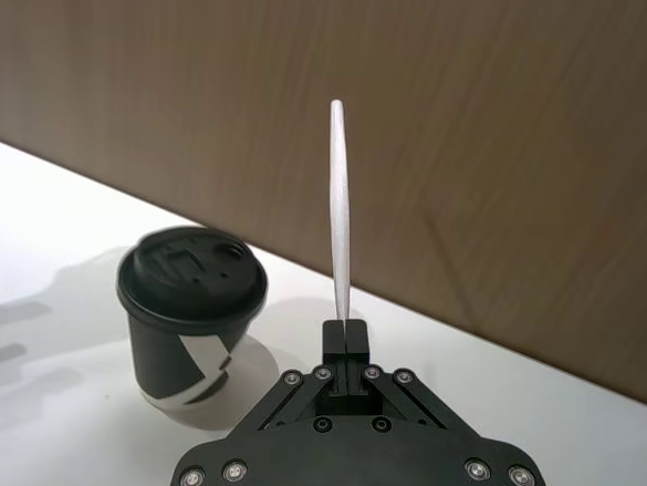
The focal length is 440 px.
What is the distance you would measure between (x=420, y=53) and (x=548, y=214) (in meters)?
0.161

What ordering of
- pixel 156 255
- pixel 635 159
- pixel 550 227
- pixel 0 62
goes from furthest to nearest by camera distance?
pixel 0 62
pixel 550 227
pixel 635 159
pixel 156 255

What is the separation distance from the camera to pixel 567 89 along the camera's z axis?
1.001ft

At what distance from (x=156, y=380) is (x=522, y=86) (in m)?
0.314

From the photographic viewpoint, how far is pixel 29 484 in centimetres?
21.9

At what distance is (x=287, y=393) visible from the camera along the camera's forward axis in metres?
0.139

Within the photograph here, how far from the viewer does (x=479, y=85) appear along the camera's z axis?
32.3 centimetres

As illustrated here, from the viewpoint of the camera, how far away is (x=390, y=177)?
376mm

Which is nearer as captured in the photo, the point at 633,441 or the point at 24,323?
the point at 24,323

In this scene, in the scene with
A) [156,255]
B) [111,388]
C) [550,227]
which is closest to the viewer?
[156,255]

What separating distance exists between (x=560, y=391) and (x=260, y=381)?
0.859 ft

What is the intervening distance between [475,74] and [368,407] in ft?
0.877

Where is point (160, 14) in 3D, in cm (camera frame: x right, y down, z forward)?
(-14.0, -19.6, 36.5)

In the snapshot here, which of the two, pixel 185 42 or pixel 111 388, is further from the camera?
pixel 185 42

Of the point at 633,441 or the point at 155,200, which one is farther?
the point at 155,200

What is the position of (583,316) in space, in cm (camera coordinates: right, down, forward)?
(22.4, 6.3, 38.0)

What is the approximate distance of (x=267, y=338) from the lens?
0.348 meters

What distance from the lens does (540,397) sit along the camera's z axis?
0.370m

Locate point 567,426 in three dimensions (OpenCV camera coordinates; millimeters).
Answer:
(194, 146, 351)

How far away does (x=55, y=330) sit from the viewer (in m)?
0.300

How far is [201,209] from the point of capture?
1.476 feet

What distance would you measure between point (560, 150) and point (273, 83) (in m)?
0.232

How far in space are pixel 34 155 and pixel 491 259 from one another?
1.646 ft
